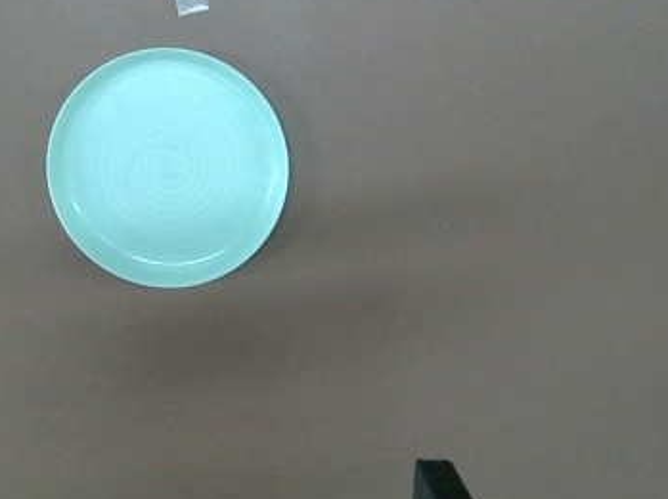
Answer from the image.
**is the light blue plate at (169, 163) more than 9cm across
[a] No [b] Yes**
b

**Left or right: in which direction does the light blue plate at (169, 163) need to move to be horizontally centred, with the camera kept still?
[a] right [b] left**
a

